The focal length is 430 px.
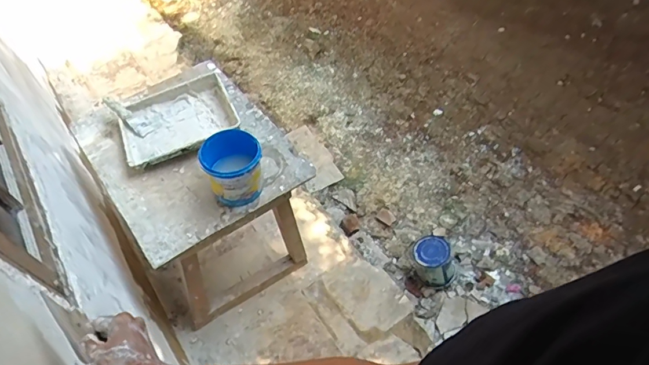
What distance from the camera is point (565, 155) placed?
2269 millimetres

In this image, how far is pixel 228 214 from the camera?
1.22m

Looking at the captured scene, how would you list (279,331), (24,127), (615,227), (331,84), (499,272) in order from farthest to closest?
1. (331,84)
2. (615,227)
3. (499,272)
4. (279,331)
5. (24,127)

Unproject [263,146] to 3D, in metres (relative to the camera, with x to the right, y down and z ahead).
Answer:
(-0.199, -0.116, 1.405)

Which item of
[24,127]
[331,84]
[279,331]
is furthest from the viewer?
[331,84]

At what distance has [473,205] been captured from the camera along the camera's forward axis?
2086mm

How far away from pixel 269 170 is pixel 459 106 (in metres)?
1.56

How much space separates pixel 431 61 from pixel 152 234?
215.0cm

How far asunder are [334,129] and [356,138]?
0.443ft

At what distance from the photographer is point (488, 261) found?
6.222 ft

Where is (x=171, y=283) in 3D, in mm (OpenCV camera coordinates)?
(-577, 381, 1621)

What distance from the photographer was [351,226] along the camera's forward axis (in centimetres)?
195.9

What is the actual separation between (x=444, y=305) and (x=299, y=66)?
65.57 inches

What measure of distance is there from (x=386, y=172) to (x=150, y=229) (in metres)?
1.28

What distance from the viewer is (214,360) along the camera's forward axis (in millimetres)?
1491

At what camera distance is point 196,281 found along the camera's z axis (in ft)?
4.44

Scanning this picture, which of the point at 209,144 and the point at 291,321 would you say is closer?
the point at 209,144

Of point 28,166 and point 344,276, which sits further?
point 344,276

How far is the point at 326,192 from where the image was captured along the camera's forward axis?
2.11 metres

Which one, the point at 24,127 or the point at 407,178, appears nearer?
the point at 24,127

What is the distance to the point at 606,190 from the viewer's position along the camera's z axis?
7.216ft

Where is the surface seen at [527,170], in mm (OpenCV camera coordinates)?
(1034, -63, 2193)

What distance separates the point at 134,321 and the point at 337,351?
1122mm
